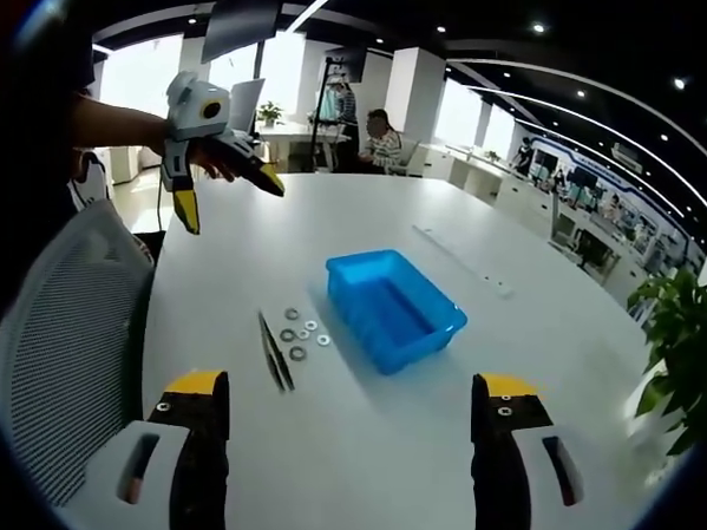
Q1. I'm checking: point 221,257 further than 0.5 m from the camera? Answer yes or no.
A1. No

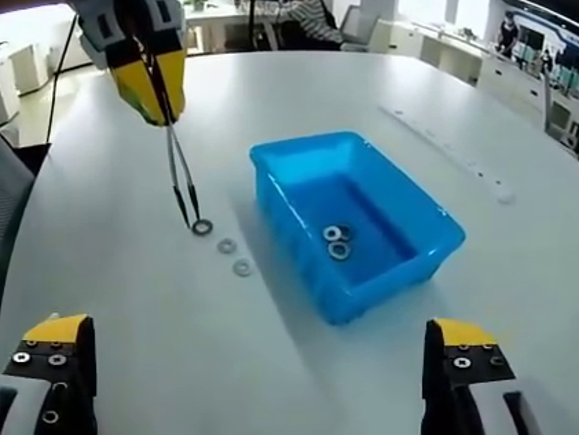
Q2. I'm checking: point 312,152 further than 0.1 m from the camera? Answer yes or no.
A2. Yes

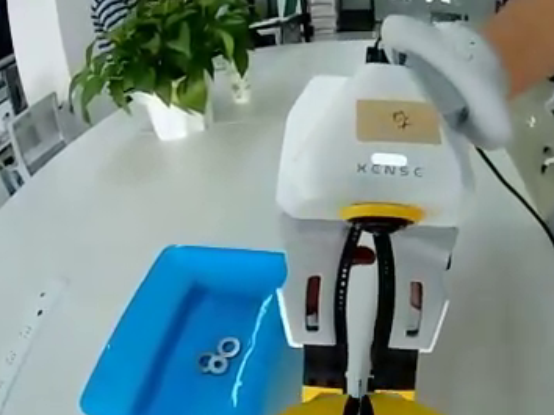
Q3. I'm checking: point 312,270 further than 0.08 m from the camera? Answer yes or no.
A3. Yes

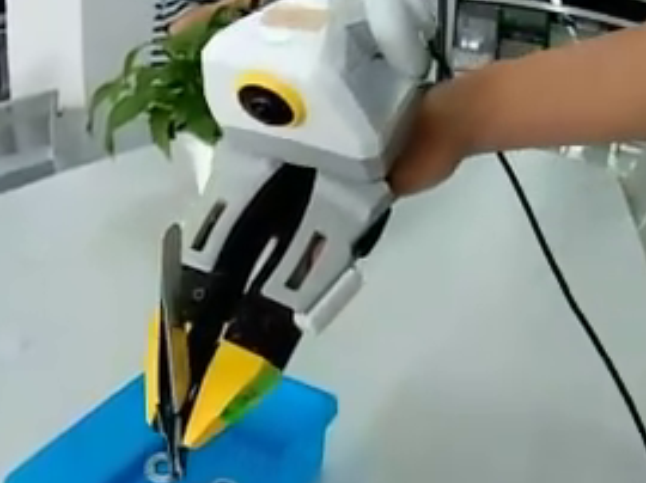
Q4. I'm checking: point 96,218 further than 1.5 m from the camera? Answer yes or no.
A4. No

